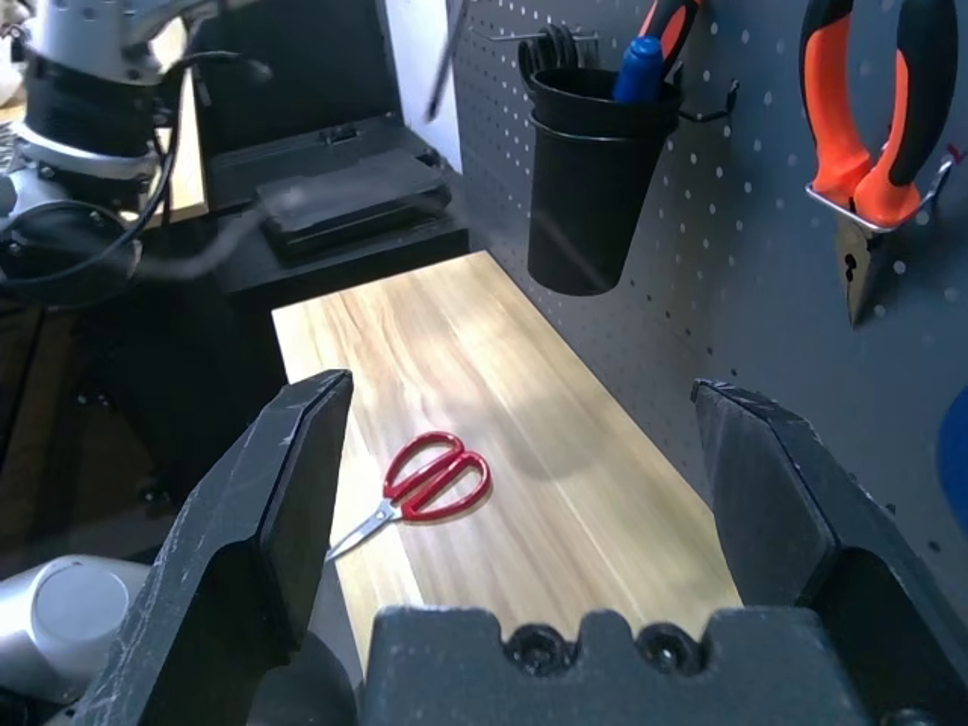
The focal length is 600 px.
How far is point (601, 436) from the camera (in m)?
0.543
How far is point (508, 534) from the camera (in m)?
0.474
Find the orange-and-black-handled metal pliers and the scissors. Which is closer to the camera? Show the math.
Orange-and-black-handled metal pliers: at (673, 29), depth: about 31.6 cm
Scissors: at (431, 480), depth: about 51.9 cm
Depths: 31.6 < 51.9
Closer: orange-and-black-handled metal pliers
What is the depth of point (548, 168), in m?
0.329
